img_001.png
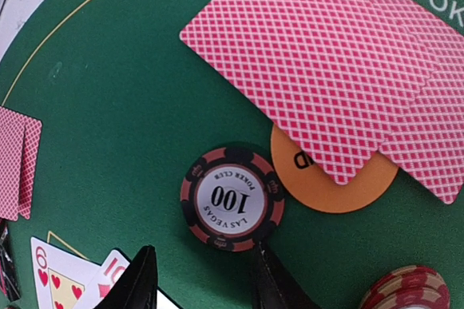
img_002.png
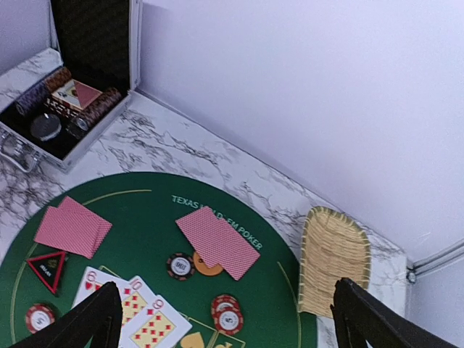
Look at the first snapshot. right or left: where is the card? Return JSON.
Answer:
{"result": "right"}
